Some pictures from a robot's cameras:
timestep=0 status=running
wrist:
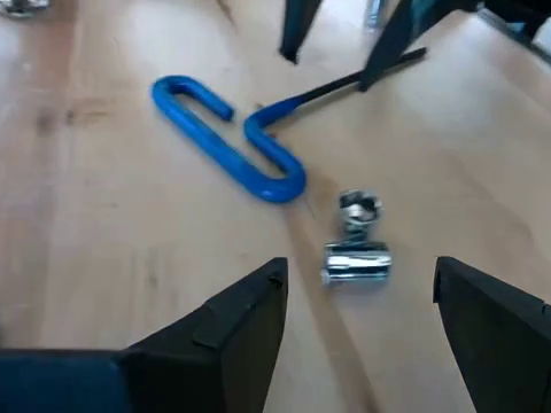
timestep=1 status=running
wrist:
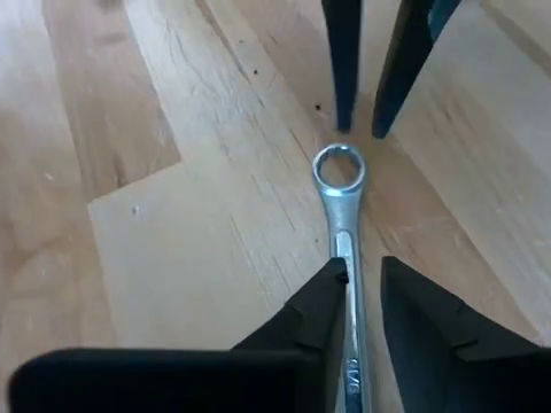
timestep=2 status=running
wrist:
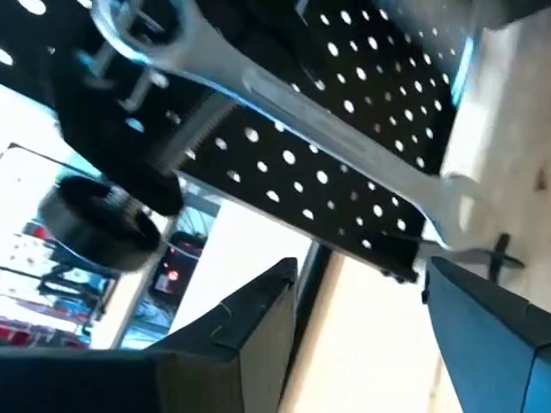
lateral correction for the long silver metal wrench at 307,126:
Left
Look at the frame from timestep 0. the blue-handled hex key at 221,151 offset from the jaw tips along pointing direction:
64 mm
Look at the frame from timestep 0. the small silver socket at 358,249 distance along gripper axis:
18 mm
